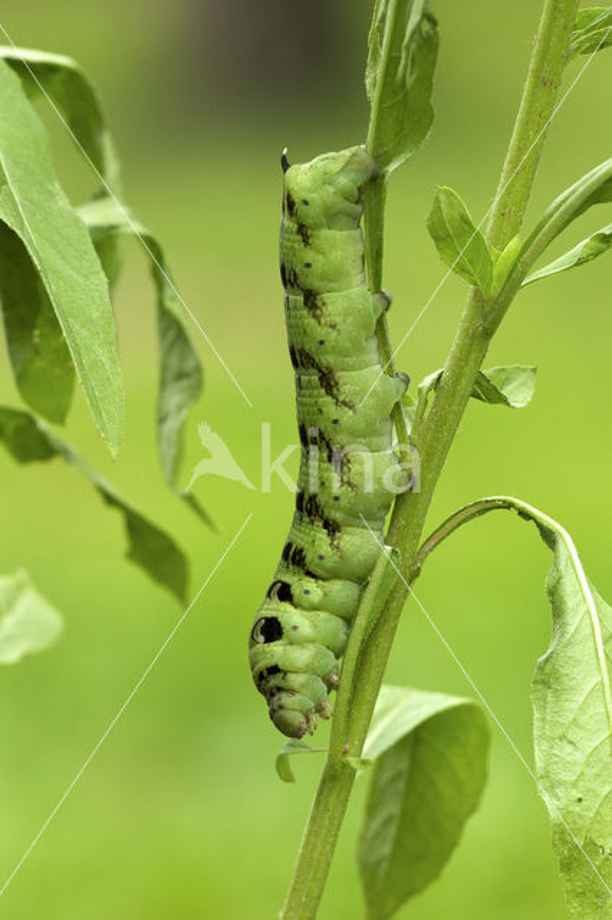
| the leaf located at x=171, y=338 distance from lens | 22.3 cm. |
